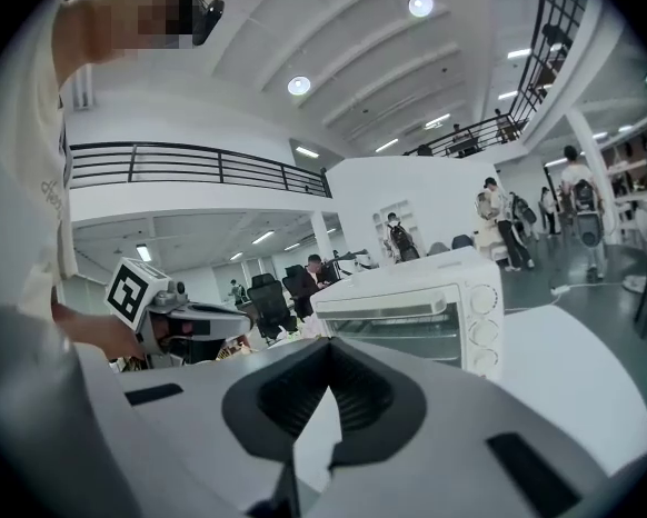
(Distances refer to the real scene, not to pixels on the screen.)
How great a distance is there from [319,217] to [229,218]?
81.82 inches

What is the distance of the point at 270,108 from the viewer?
12.227ft

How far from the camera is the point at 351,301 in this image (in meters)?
0.37

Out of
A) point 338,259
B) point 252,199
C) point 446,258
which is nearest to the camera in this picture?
point 446,258

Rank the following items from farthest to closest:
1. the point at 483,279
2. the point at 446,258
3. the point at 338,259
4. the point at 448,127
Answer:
the point at 448,127 > the point at 338,259 > the point at 446,258 > the point at 483,279

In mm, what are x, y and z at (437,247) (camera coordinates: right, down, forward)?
(2388, -245, 3106)

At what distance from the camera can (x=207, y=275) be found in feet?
19.80

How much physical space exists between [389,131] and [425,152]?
2.37 metres

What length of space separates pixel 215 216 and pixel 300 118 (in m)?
4.09

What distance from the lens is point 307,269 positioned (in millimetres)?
2508

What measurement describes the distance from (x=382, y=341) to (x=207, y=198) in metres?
2.92

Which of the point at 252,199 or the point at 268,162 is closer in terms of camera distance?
the point at 252,199

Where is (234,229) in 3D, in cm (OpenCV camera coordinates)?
(-224.8, -73.8, 391.5)

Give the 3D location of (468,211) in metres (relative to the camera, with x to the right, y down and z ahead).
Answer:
(2.923, -0.958, 2.675)

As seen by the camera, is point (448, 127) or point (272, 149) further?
point (448, 127)

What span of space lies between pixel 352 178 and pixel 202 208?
3.39 meters

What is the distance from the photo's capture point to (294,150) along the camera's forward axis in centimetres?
455.5

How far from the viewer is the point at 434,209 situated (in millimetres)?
3060

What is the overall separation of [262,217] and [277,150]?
5.896ft

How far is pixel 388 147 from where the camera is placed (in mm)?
5931

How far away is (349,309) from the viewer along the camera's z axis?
0.38 m

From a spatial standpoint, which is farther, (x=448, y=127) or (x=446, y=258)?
(x=448, y=127)

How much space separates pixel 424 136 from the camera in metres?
5.04
